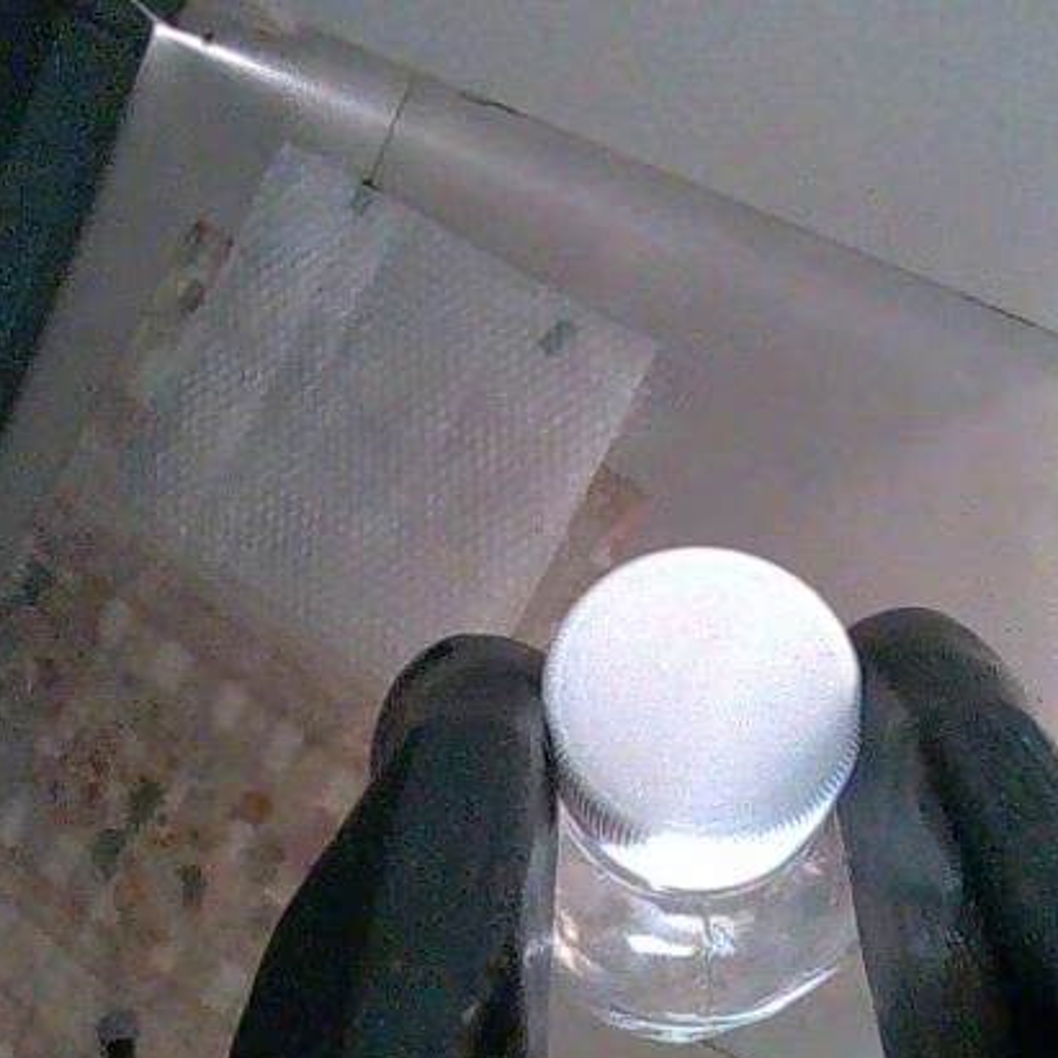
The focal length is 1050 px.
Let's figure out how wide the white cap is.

26 millimeters

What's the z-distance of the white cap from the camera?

90 millimeters

